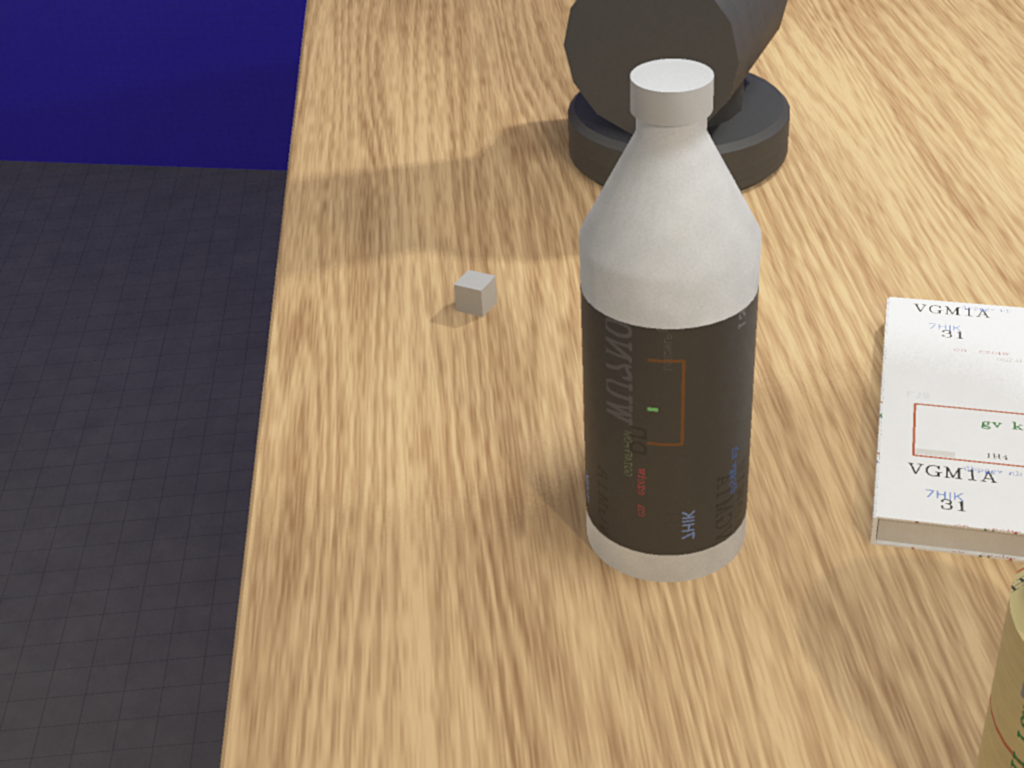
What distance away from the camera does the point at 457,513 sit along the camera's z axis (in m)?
0.67

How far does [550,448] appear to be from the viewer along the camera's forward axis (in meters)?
0.70

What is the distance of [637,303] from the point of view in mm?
545

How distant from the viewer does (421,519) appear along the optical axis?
26.08 inches

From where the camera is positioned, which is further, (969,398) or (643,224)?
(969,398)

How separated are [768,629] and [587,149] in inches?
16.00

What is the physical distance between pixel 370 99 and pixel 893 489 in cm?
55.1

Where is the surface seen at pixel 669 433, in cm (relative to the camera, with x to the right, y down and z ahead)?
(6.2, 1.9, 57.5)

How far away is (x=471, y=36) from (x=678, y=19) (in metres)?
0.33

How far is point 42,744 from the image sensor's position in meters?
1.80

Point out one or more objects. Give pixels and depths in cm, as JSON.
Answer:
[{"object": "cube", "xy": [475, 293], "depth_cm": 79.4}]

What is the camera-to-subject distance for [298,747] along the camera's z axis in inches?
21.87

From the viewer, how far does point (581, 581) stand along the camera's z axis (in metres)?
0.62

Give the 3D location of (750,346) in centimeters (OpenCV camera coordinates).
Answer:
(9.4, -1.5, 57.3)

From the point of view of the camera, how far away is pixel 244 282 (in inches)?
106.51

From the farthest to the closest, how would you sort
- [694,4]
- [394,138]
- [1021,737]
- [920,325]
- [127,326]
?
[127,326]
[394,138]
[694,4]
[920,325]
[1021,737]

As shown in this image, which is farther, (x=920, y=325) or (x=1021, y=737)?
(x=920, y=325)

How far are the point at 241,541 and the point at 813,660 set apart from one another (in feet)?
5.28
